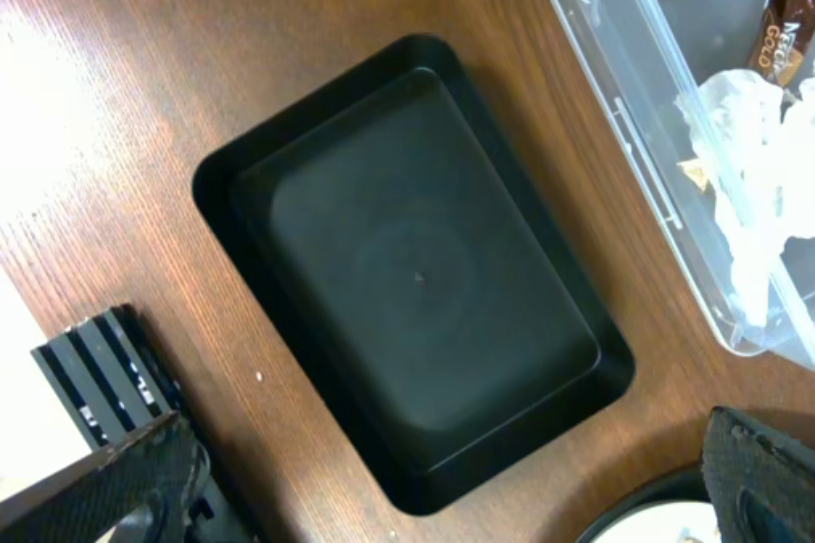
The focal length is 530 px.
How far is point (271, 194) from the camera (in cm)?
35.9
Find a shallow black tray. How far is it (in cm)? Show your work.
Position in the image: (376, 213)
Endpoints: (306, 98), (525, 453)
Apparent size = sqrt((525 - 306)^2 + (453 - 98)^2) = 417 px
Physical size: about 28.0 cm
Depth = focal length * physical size / apparent size = 530 * 28.0 / 417 = 35.6 cm
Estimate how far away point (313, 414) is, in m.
0.372
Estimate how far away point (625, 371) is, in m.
0.362
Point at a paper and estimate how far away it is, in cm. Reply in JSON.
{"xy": [783, 150], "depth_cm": 33.9}
